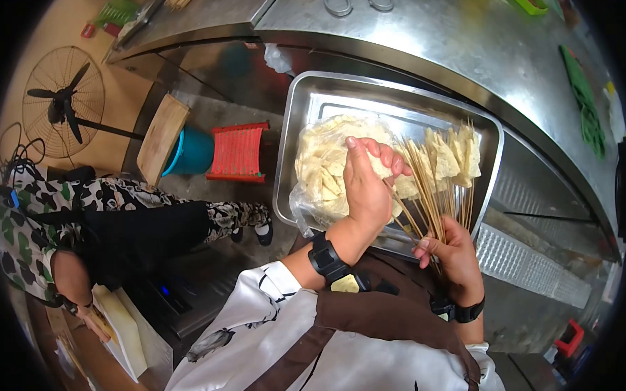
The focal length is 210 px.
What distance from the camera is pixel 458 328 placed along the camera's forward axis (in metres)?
0.242

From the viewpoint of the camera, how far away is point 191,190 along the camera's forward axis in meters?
1.280

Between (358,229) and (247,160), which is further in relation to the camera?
(247,160)

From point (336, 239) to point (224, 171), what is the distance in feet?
2.429

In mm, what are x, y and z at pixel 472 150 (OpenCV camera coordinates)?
(244, -66, 247)

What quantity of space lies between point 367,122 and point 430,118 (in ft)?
0.383

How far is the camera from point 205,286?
0.676m

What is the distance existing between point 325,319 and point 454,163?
277 millimetres

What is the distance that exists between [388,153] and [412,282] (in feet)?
0.697

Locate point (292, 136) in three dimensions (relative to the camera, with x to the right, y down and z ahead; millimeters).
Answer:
(-37, -110, 379)

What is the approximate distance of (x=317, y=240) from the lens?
275 mm

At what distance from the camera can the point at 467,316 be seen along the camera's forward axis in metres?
0.229

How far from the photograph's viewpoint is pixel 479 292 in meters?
0.220

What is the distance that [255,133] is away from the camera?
2.658ft

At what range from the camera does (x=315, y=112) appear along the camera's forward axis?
380mm

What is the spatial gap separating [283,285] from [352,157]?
0.189 metres

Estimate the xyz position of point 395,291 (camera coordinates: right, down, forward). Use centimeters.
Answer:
(11.0, 13.0, 24.5)

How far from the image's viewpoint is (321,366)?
13.3cm

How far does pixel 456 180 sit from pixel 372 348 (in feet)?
0.904
